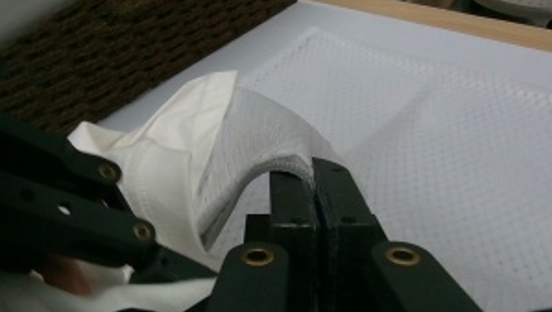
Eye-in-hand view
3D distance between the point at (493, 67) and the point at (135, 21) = 0.284 m
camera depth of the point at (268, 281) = 0.063 m
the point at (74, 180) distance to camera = 0.108 m
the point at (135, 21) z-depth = 0.302 m
